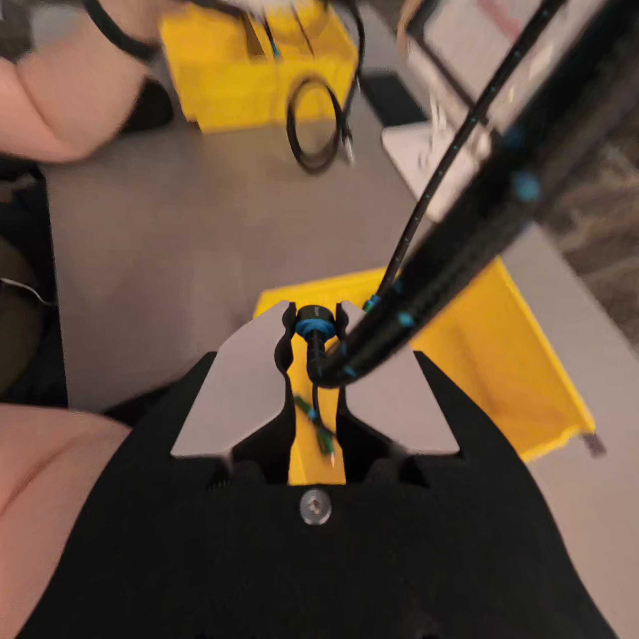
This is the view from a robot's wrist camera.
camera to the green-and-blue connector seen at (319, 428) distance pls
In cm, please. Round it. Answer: 31
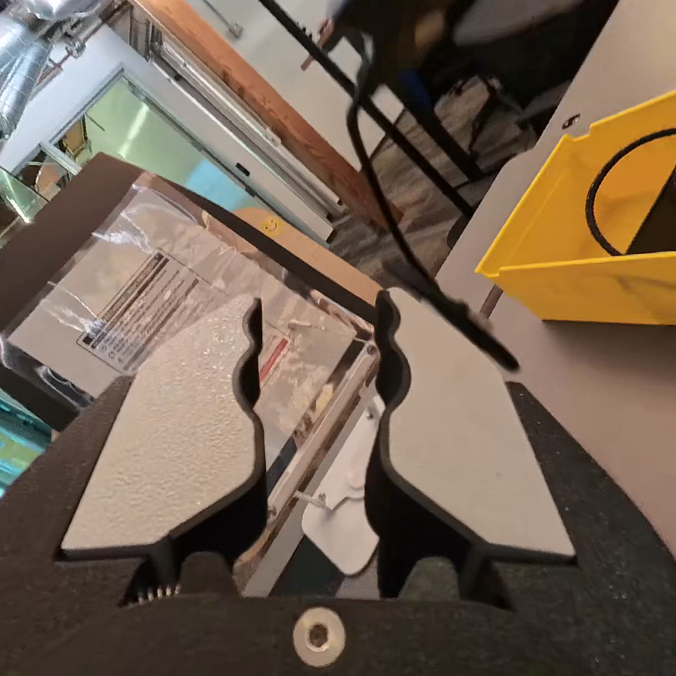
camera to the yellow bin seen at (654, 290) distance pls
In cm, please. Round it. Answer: 36
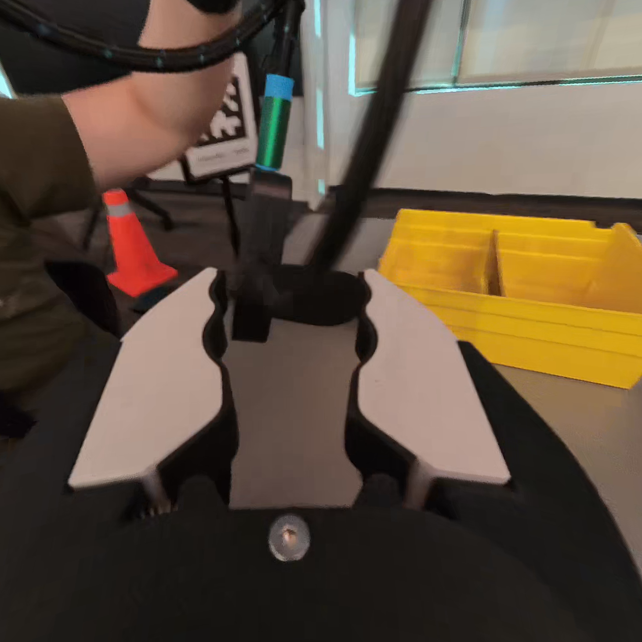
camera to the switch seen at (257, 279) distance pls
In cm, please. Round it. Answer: 12
